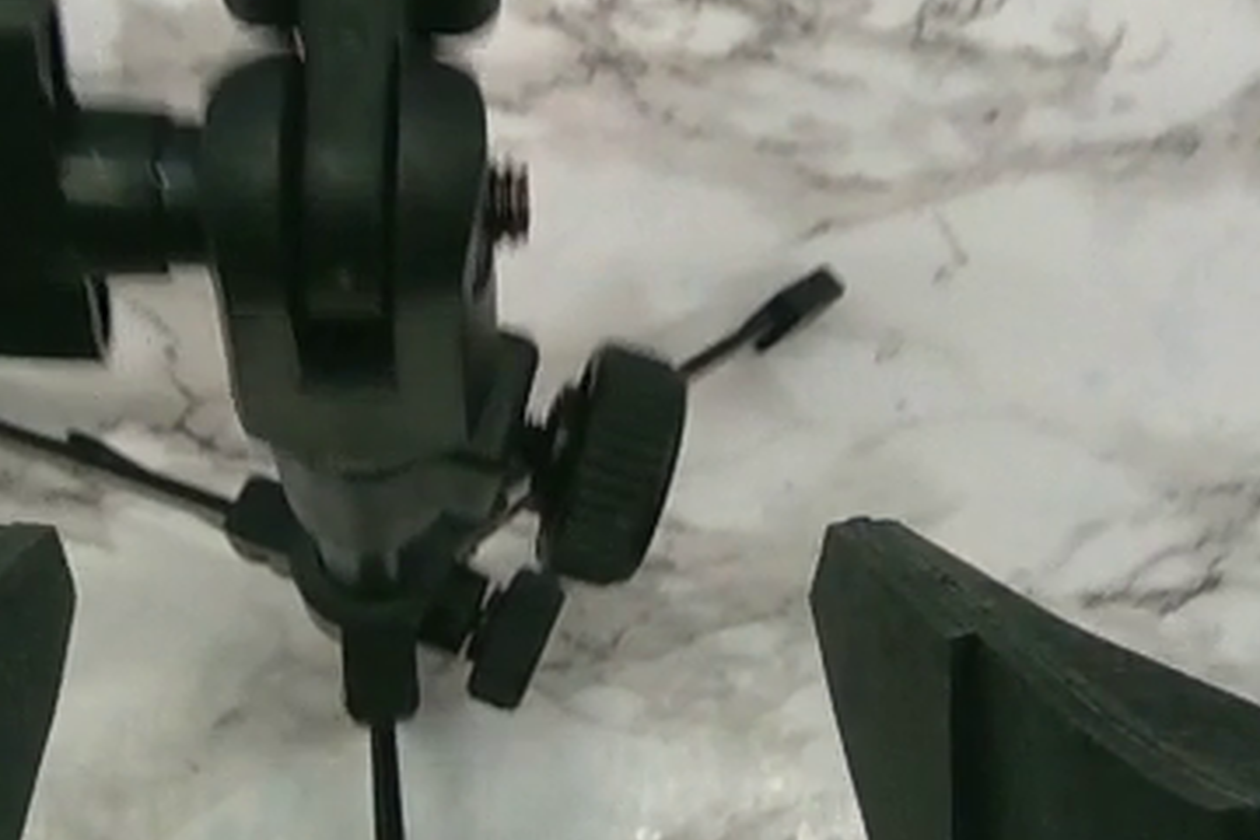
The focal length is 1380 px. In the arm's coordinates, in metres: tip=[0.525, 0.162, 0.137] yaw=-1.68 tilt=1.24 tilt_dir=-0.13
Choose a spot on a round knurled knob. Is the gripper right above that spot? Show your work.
Round knurled knob: at (614, 425)
Where the gripper would land: (428, 707)
Offset right in the image ≈ 0.023 m
Offset up in the image ≈ 0.025 m
Image right, in the arm's axes = (cos(yaw), sin(yaw)) = (cos(-1.68), sin(-1.68)) = (-0.109, -0.994)
Image up, in the arm's axes = (-sin(yaw), cos(yaw)) = (0.994, -0.109)
Move = offset right * image right + offset up * image up = 0.023 * (-0.109, -0.994) + 0.025 * (0.994, -0.109) = (0.022, -0.026) m
Goal = tip + move = (0.525, 0.162) + (0.022, -0.026) = (0.547, 0.136) m
Length of the move = sqrt(0.022^2 + (-0.026)^2) = 0.034 m
Lined up (within 0.02 m)? 0.034 >= 0.02, so no
